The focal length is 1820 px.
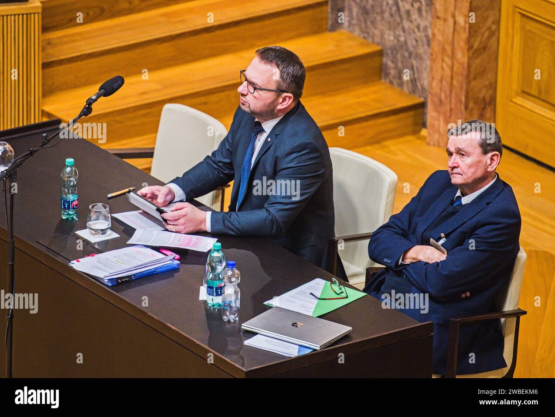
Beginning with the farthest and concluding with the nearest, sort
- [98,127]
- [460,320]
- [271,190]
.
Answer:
[98,127], [271,190], [460,320]

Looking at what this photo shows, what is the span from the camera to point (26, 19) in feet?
34.9

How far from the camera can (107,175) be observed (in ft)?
25.8

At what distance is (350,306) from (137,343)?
699 mm

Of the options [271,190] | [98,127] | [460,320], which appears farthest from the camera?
[98,127]

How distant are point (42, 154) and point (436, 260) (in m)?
2.40

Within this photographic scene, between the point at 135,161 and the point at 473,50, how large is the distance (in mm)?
2437

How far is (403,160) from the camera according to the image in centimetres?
1218

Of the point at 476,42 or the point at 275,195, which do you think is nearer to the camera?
the point at 275,195

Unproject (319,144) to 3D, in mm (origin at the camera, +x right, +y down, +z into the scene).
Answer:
(165, -252, 7172)

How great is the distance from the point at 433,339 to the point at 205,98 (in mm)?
6015

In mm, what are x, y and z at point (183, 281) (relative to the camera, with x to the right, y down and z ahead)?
(-317, 246, 6137)

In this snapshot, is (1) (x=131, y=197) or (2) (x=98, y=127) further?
(2) (x=98, y=127)

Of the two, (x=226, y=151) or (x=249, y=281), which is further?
(x=226, y=151)

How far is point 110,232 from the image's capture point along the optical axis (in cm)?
680

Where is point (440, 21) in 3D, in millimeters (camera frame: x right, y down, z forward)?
(1082, -1241, 12133)

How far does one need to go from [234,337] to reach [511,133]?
23.4 ft

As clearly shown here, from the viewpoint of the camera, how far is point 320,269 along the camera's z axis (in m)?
6.40

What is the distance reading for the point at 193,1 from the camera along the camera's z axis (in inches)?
511

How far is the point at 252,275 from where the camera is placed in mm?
6258

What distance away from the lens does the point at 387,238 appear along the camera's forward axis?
273 inches

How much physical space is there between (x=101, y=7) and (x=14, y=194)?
502cm

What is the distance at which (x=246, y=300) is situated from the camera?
5.91m
